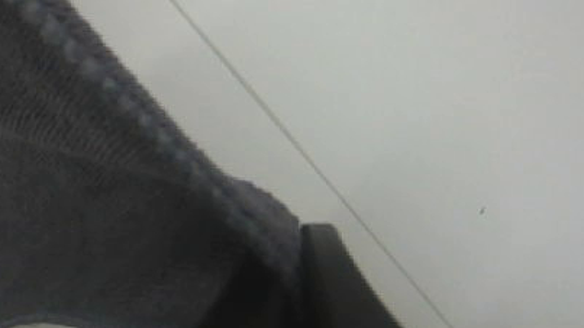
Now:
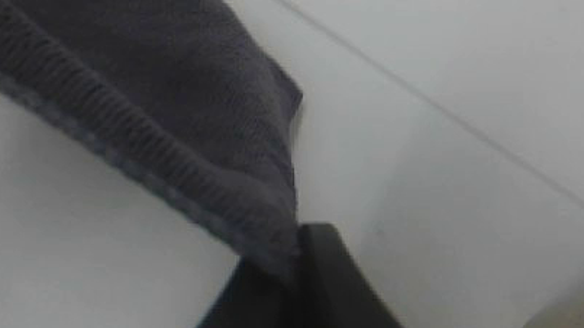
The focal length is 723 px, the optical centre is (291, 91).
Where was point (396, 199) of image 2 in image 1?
hidden
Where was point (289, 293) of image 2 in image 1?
on the gripper
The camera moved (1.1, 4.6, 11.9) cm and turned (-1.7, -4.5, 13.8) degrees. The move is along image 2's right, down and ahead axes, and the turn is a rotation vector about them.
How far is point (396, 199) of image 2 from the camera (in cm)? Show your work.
Match in image 1: hidden, so can't triangulate
Depth: about 34.1 cm
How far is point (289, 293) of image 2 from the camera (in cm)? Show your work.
Match in image 1: it moves with the camera, so can't triangulate
Depth: about 9.8 cm
